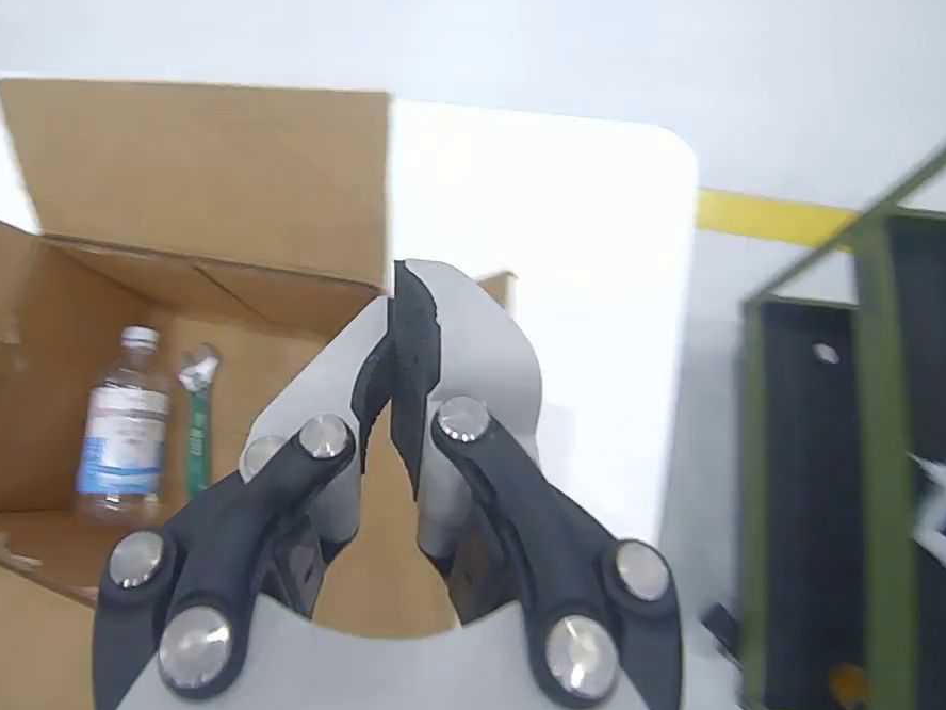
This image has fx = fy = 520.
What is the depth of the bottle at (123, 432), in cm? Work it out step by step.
Real span ≈ 17.7 cm
Edges: (115, 525), (134, 327)
Span in pixels = √((134 - 115)² + (525 - 327)²) = 199 px
Depth = focal length × real span / span in pixels = 520 × 17.7 / 199 = 46.3 cm
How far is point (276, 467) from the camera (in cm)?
8.0
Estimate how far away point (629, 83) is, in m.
1.237
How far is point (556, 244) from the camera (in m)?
0.492
